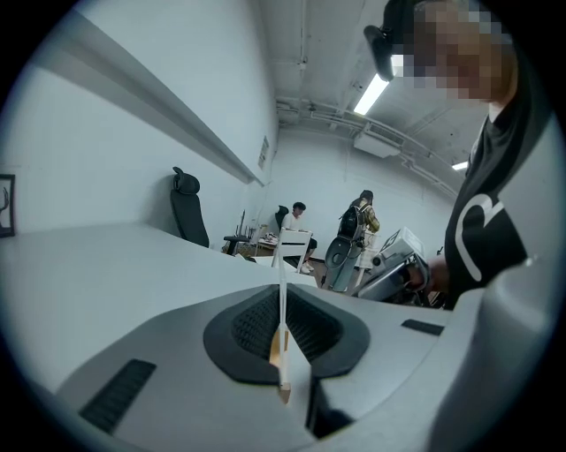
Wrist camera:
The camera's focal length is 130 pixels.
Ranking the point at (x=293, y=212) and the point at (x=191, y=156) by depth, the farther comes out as the point at (x=293, y=212).
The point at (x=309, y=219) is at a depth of nine feet.
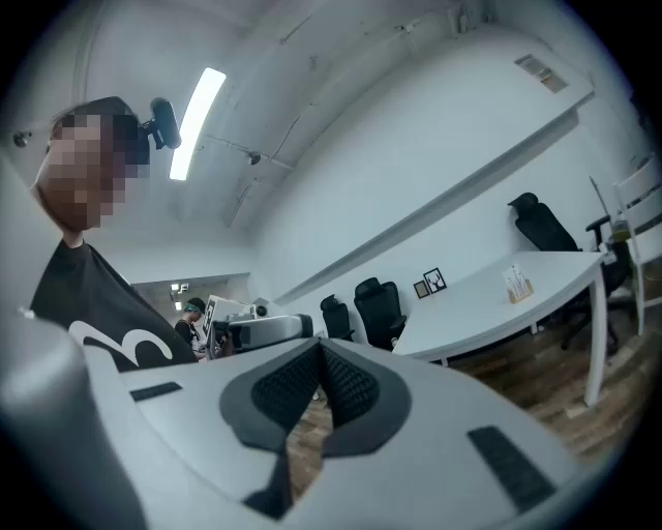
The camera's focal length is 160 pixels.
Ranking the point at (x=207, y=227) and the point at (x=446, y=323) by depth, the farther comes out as the point at (x=207, y=227).
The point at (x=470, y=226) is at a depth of three feet.
